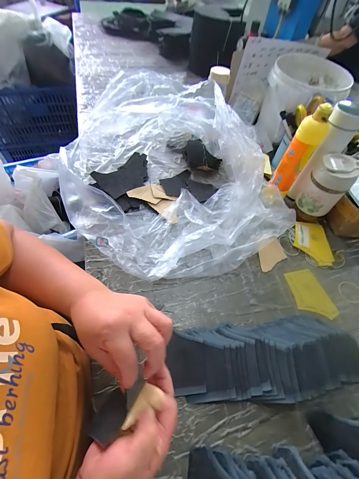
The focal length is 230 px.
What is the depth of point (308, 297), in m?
0.47
